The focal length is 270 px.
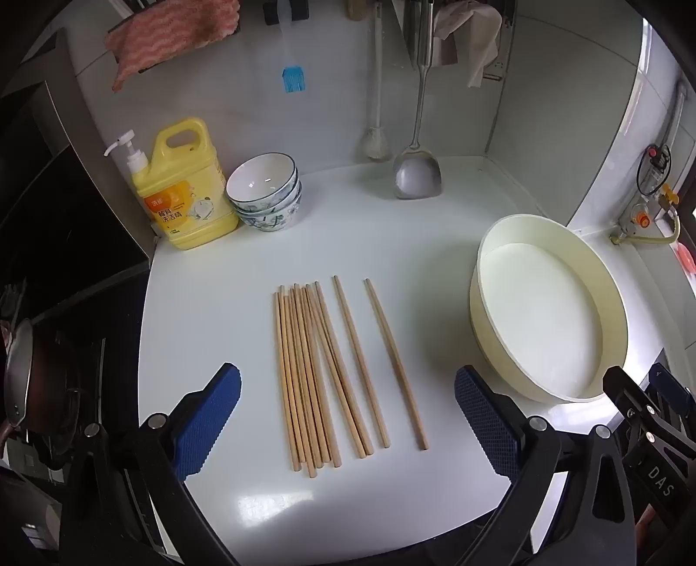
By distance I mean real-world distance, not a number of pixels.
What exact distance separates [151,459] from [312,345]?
0.280 meters

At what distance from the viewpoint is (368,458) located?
10.07 inches

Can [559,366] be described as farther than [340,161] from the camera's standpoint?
No

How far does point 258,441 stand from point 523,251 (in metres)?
0.475

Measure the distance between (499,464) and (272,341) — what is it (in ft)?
1.014

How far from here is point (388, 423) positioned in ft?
0.906

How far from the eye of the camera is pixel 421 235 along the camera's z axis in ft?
1.386

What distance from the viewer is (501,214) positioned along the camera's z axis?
45.1 cm

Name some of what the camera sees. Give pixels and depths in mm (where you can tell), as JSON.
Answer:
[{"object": "white bench", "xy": [225, 304], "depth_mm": 366}, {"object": "wooden chopsticks", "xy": [316, 371], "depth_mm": 309}, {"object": "cream round basin", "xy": [609, 304]}, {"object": "metal spatula", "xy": [417, 169], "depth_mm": 417}, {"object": "yellow detergent bottle", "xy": [187, 191], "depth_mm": 329}]

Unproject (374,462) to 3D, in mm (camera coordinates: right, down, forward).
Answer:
(30, 191, 253)

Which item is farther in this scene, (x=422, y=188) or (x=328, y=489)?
(x=422, y=188)

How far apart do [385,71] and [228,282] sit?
427 mm

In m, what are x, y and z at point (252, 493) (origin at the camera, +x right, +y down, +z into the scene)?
(-0.111, 0.237, 0.231)

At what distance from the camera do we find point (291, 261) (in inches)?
15.86

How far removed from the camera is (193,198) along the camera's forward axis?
34.3cm

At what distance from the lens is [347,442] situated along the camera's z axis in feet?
0.874

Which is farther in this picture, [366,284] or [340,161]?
[340,161]

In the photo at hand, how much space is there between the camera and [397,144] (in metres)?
0.447
